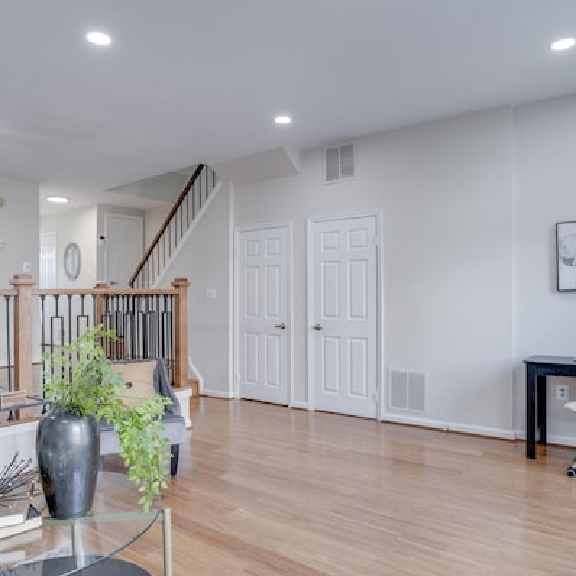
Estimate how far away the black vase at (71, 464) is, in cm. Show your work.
Edge pixels: (64, 411), (64, 519)
Real span ≈ 38.0 cm
Apparent span = 519 - 411 = 108 px
Focal length ≈ 510 px
Distance = focal length * real span / apparent span = 510 * 38.0 / 108 = 179.4 cm
